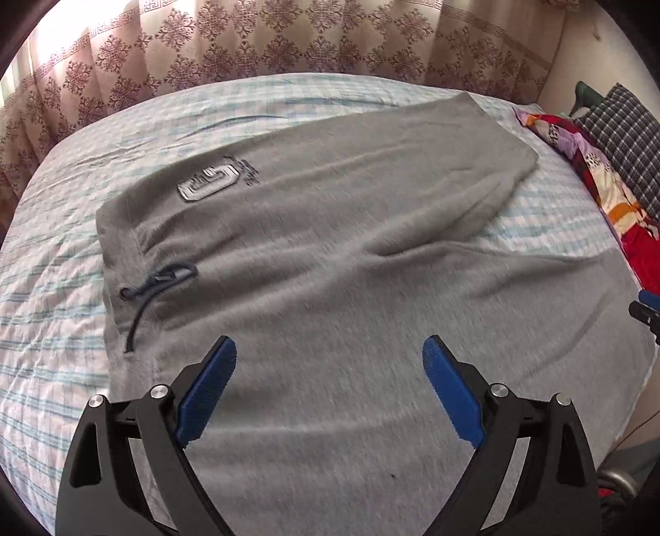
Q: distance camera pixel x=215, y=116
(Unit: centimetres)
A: 33 centimetres
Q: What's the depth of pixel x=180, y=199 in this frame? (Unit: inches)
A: 9 inches
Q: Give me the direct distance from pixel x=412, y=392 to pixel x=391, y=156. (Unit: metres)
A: 0.27 metres
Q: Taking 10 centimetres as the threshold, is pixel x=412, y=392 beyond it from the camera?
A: Yep
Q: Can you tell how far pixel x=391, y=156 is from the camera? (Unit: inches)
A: 11 inches
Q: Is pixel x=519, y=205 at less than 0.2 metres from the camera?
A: Nope
